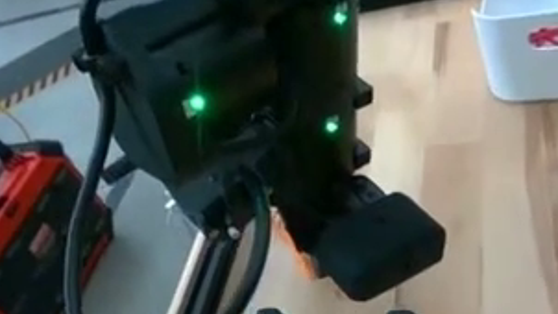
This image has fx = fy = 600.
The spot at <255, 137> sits 27.6cm from the camera.
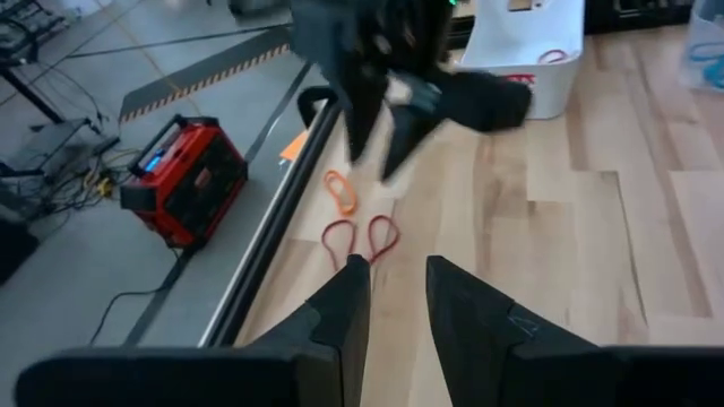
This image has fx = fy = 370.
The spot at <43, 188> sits 237.8cm from the camera.
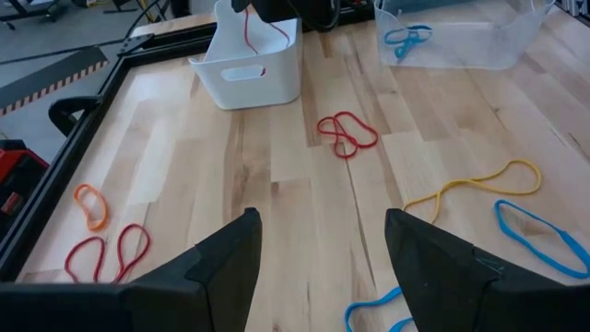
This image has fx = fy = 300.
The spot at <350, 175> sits 32.0cm from the camera.
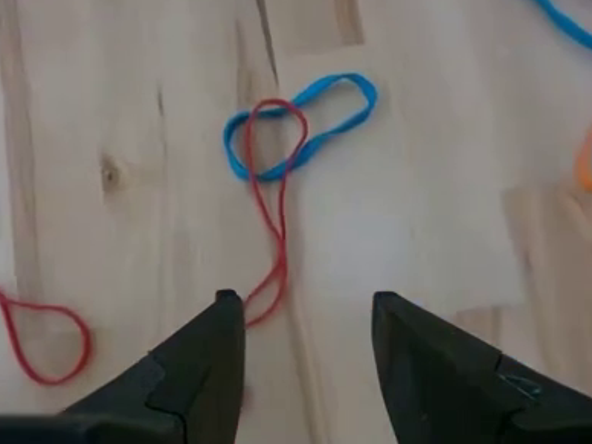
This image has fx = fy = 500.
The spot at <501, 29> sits 23.7cm from the camera.
